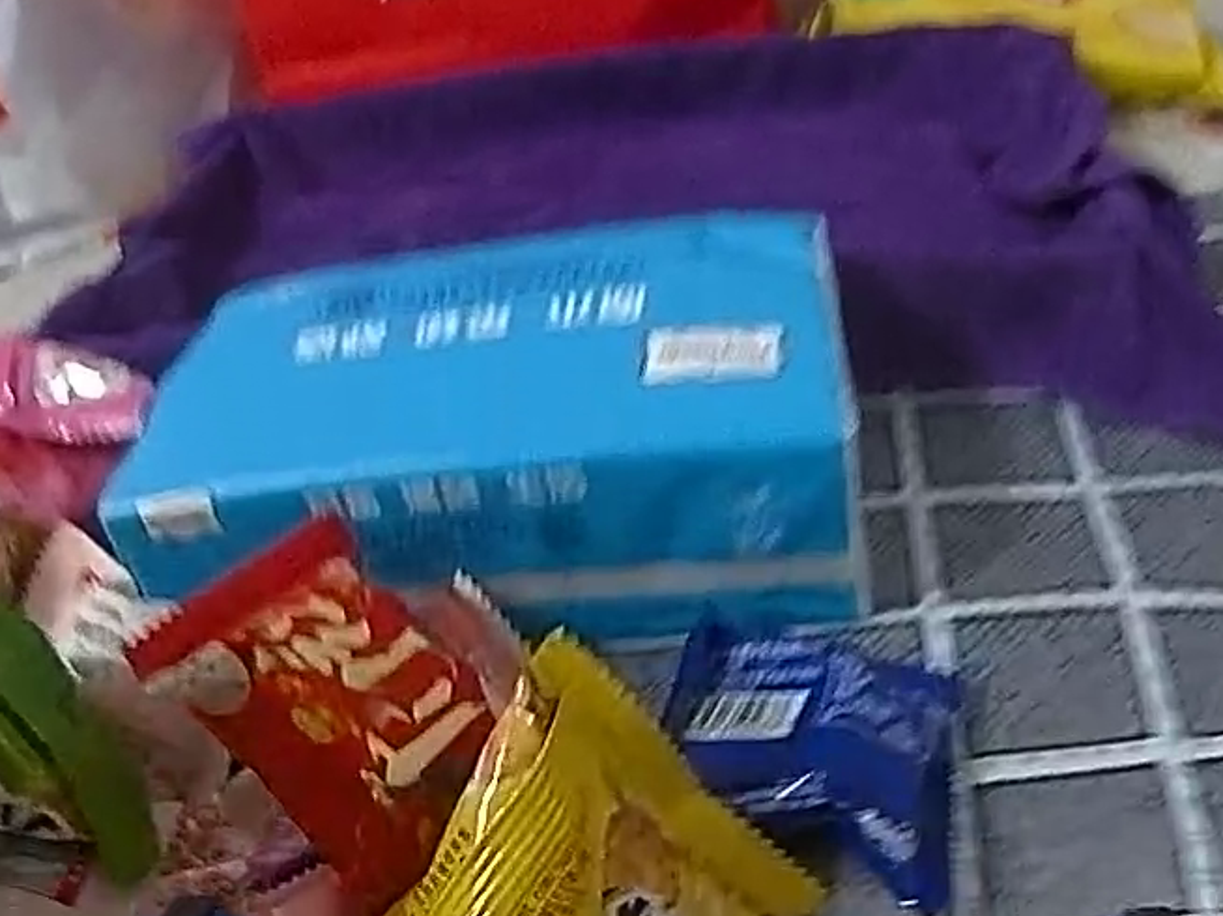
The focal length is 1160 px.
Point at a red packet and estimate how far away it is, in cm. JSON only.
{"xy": [331, 715], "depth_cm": 18.4}
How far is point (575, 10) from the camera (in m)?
0.427
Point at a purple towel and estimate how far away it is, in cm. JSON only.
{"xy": [741, 169], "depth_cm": 39.9}
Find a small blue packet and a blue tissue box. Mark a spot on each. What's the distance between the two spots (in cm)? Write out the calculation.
Small blue packet: at (820, 735), depth ≈ 19.8 cm
Blue tissue box: at (520, 436), depth ≈ 21.1 cm
Difference in the image plane ≈ 7.6 cm
Depth difference = 21.1 - 19.8 = 1.3 cm
Distance = √(difference in the image plane² + depth difference²) = √(7.6² + 1.3²) = 7.7 cm
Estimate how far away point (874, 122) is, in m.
0.414
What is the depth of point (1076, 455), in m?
0.268
